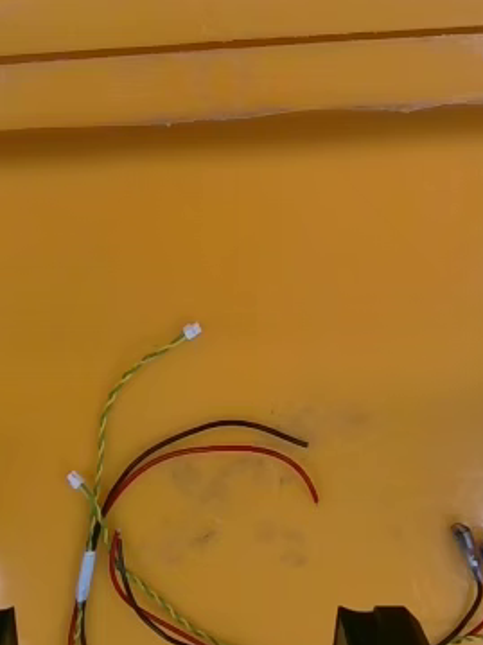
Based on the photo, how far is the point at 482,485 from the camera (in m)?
0.277

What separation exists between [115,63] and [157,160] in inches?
2.77

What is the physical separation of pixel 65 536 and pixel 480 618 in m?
0.168

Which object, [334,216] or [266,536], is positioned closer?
[334,216]

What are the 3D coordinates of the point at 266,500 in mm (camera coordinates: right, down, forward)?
(9, 67, 274)

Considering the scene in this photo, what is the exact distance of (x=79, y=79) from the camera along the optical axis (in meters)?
0.161

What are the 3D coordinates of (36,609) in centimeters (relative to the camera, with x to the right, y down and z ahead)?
(-8.2, 11.5, 28.4)

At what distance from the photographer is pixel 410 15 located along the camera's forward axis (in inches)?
6.38

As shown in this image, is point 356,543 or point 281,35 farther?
point 356,543

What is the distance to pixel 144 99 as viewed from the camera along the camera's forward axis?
0.163 meters

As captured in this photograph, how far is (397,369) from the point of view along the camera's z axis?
0.260 metres

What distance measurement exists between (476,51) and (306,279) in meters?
0.100

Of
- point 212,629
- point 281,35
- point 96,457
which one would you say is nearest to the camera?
point 281,35

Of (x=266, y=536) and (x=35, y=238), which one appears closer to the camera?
(x=35, y=238)

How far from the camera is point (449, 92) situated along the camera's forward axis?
16.8 cm

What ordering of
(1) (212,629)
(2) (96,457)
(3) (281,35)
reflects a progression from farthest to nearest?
(1) (212,629) → (2) (96,457) → (3) (281,35)

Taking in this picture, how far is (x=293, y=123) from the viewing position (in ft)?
0.752

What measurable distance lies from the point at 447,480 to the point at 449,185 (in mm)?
111

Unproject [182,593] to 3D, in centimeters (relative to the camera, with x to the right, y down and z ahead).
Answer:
(-2.4, 10.7, 28.5)

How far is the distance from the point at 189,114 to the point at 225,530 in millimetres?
171

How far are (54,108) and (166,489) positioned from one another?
0.515ft

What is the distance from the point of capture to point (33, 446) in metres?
0.261

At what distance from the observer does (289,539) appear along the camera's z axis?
28.0cm
